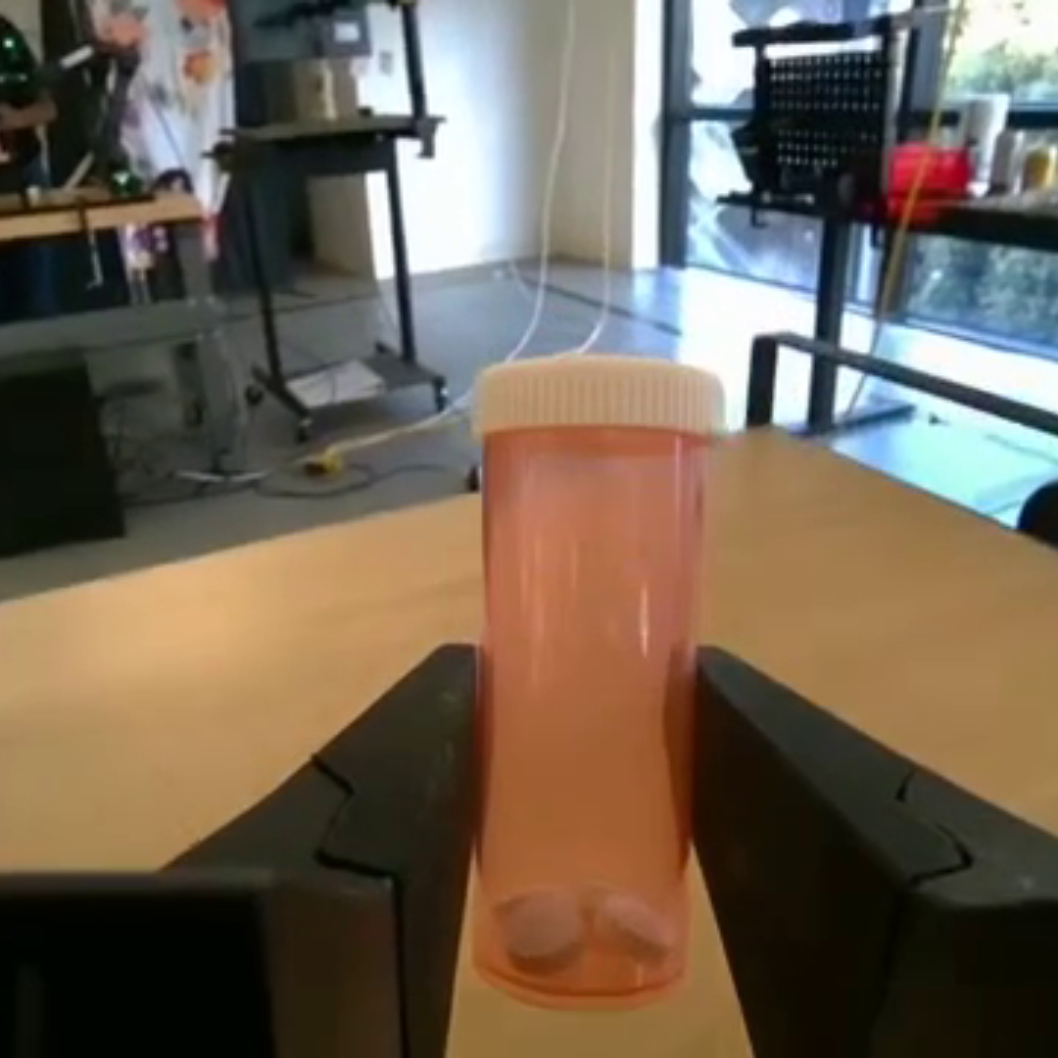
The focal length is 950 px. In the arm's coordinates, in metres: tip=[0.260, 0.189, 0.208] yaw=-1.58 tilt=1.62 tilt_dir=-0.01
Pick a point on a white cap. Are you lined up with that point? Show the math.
White cap: pixel (598, 398)
Where the gripper would land if lowered straight down: (577, 704)
Error right in the picture: about 0.001 m
Error up in the picture: about -0.005 m, ignoring height (the point only appears above the landing spot because of the viewpoint)
Picture right, in the arm's axes = (cos(yaw), sin(yaw)) = (cos(-1.58), sin(-1.58)) = (-0.009, -1.000)
Picture up, in the arm's axes = (-sin(yaw), cos(yaw)) = (1.000, -0.009)
Move = error right * picture right + error up * picture up = 0.001 * (-0.009, -1.000) + (-0.005) * (1.000, -0.009) = (-0.005, -0.001) m
Goal = tip + move = (0.260, 0.189) + (-0.005, -0.001) = (0.255, 0.188) m
Distance to move = sqrt((-0.005)^2 + (-0.001)^2) = 0.005 m
Lined up (within 0.02 m)? 0.005 < 0.02, so yes
